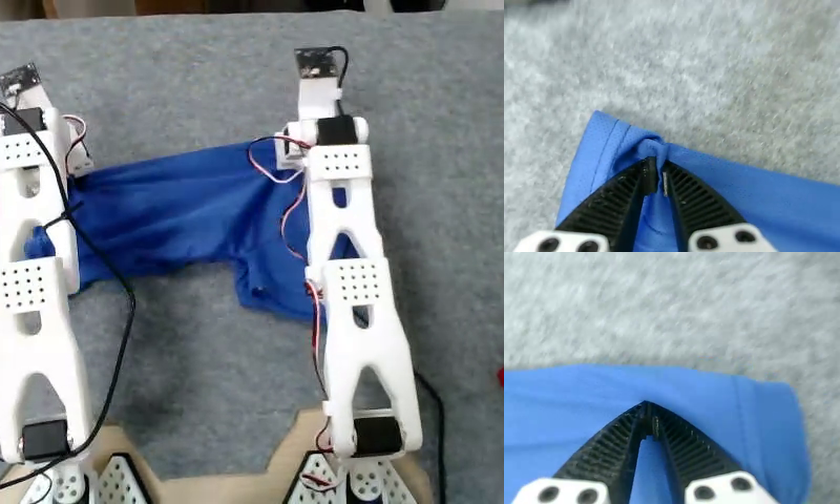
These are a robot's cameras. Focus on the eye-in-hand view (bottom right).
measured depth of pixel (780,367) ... 125mm
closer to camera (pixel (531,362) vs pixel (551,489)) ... pixel (551,489)
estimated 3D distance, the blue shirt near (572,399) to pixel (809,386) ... 124mm
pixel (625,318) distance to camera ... 131mm
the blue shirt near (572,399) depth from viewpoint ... 128mm
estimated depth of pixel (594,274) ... 129mm
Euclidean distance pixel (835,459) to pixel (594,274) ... 157mm
